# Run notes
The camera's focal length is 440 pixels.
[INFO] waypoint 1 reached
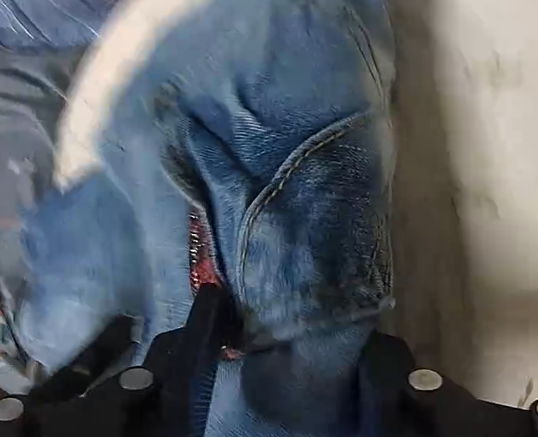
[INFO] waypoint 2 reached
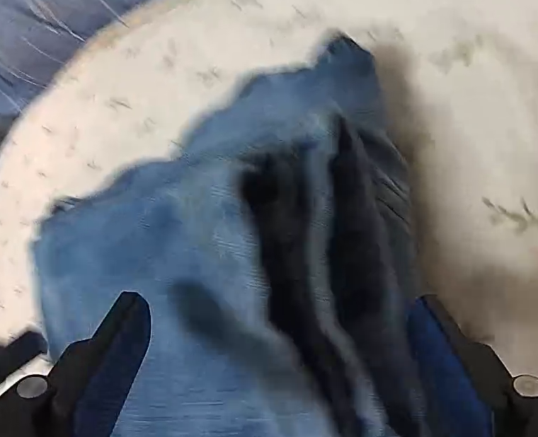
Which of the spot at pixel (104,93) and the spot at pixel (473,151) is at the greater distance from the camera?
Farther: the spot at pixel (104,93)
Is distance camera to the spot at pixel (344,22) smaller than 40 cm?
yes
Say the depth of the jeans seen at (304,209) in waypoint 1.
Looks like 10.4 cm.
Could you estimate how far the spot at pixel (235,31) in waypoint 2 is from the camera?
24.6 cm from the camera.
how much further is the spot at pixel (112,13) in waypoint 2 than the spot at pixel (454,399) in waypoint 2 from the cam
27.6 cm.
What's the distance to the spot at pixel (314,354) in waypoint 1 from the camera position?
Around 9.8 cm.
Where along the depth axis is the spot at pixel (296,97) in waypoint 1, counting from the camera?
The spot at pixel (296,97) in waypoint 1 sits about 11.1 cm away.
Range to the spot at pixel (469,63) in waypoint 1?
I'd estimate 12.5 cm.
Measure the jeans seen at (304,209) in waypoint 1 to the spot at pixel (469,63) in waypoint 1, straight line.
~7.6 cm
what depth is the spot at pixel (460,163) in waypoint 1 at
Close to 12.4 cm.
